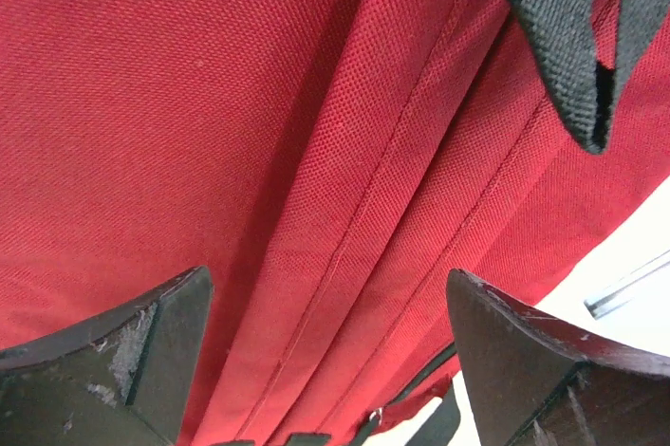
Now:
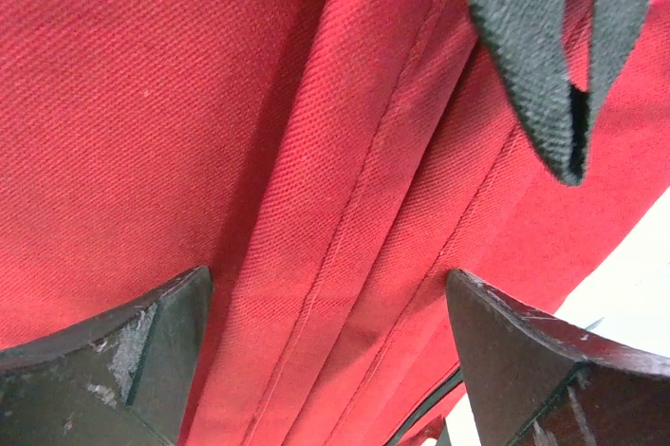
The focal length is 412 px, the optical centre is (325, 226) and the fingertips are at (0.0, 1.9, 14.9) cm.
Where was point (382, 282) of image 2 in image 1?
[405, 250]
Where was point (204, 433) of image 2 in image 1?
[235, 373]
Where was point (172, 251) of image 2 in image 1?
[211, 215]
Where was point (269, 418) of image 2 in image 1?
[293, 365]
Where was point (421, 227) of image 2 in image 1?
[445, 198]
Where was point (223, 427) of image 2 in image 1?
[252, 369]
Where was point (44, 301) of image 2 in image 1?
[94, 256]
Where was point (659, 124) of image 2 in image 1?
out of view
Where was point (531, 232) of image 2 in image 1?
[550, 203]
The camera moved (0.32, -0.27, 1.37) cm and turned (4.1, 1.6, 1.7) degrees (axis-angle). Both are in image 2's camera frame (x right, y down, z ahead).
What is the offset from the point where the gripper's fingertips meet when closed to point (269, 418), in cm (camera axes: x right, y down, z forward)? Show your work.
In image 1: (293, 365)
Lens distortion: small
Corrected for the turn = (293, 365) rotated by (-4.1, -1.6, -1.7) degrees = (285, 400)
Disparity in y = 400 − 418 = -18 px
Pixels from centre = 400 − 226 = 174 px
Depth = (focal length × move down − pixels from centre × move ahead) / disparity = (412 × (-0.27) − 174 × 1.37) / (-18) = (-111.24 − 238.38) / (-18) = -349.62 / (-18) = 19.4 cm
Right of the camera = (x − centre x) × depth / focal length = (269 − 325) × 19.4 / 412 = -2.6 cm
Down from the camera = (y − centre y) × depth / focal length = (418 − 226) × 19.4 / 412 = 9.0 cm
Offset = (right, down, depth) − fingertips = (-2.6, 9.0, 19.4) − (0.0, 1.9, 14.9) = (-2.6, 7.1, 4.5) cm
Would the fingertips close on that exact spot? no
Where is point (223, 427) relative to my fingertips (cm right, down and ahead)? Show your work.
In image 1: (252, 369)
Lens distortion: too large to triangulate
Depth ≈ 18.2 cm
Right of the camera ≈ -4.6 cm
Down from the camera ≈ 9.0 cm
Offset = (right, down, depth) − fingertips = (-4.6, 9.0, 18.2) − (0.0, 1.9, 14.9) = (-4.6, 7.1, 3.3) cm
Would the fingertips close on that exact spot? no
